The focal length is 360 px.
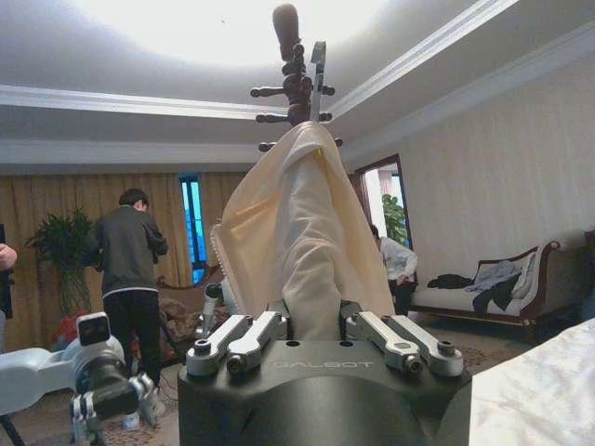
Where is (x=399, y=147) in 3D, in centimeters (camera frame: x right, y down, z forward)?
(139.8, -103.5, 479.3)

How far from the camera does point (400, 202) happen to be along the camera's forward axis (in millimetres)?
5002

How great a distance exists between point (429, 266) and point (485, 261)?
2.502ft

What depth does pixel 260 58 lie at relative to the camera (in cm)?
293.7

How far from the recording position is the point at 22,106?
113.53 inches

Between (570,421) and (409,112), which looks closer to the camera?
(570,421)

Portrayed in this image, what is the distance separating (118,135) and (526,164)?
409.1 centimetres

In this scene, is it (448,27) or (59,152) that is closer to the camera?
(448,27)

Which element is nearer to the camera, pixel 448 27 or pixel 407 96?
pixel 448 27

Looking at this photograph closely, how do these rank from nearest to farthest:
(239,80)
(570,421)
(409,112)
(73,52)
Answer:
(570,421), (73,52), (239,80), (409,112)

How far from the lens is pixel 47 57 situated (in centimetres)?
254.6

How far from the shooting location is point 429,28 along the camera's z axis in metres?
2.839

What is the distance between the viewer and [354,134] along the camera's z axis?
5010 millimetres

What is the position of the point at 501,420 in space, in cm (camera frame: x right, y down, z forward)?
(43.6, 40.9, 75.4)

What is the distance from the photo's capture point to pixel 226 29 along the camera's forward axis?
2.485 meters

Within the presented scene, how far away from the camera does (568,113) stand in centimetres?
307.6

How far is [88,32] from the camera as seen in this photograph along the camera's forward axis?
2334 millimetres

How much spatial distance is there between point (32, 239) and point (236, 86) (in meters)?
2.835

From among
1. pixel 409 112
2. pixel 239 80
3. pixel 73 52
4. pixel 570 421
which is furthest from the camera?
pixel 409 112

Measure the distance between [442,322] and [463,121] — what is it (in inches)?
86.87

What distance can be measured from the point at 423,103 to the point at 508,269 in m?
2.057

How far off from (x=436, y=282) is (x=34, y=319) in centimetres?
451.6

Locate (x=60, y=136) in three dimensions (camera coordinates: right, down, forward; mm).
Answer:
(-2335, -901, 3620)
